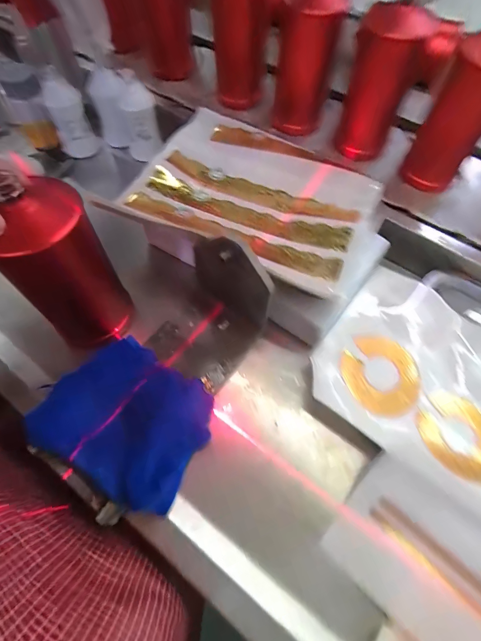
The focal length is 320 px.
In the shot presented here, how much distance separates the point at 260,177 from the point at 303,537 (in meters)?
0.448

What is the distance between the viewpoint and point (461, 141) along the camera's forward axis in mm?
432

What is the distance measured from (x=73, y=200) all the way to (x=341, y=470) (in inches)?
13.90

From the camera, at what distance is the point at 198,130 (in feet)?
1.536

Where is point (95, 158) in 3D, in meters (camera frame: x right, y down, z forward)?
(-0.250, -0.278, 0.551)

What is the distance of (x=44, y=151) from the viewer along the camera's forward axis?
55.2cm

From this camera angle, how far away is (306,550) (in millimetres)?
302

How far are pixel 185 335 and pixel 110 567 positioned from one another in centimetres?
22.4

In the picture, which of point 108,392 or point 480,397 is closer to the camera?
point 108,392

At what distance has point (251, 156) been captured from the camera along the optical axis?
46.9 cm

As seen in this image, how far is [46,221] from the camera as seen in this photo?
0.816 ft

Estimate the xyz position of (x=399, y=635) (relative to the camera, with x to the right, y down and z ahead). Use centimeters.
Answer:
(12.7, 25.2, 25.5)

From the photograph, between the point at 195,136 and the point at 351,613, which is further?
the point at 195,136

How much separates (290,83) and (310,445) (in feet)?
1.777

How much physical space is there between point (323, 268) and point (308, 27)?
13.53 inches

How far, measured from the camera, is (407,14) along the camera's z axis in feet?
1.254

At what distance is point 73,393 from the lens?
314 mm

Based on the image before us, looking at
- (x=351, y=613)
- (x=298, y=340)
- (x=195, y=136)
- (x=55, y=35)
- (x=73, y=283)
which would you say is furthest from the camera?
(x=55, y=35)

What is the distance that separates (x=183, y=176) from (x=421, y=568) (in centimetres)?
50.3

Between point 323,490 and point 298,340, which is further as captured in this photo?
point 298,340

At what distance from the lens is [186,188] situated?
43.4cm

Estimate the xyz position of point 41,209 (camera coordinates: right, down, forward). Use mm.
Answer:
(-154, -86, 249)

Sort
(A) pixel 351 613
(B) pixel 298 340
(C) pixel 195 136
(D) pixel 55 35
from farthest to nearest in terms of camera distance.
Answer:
(D) pixel 55 35 > (C) pixel 195 136 > (B) pixel 298 340 > (A) pixel 351 613
